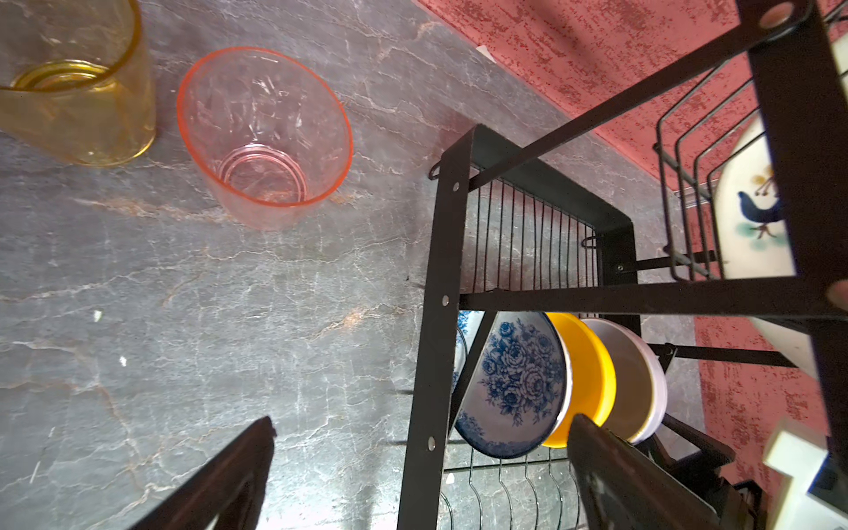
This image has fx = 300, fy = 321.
Q: If only the blue-white bowl seen at <513, 407> can move, must it move right to line up with the gripper? Return a boolean.
A: false
Q: Which way do you shift the gripper sideways to narrow the gap between it and the dish rack seen at <534, 247>?
A: right
Q: Would you say the blue-white bowl seen at <513, 407> is closer to the viewer than the dish rack seen at <534, 247>, or farther from the viewer?
A: closer
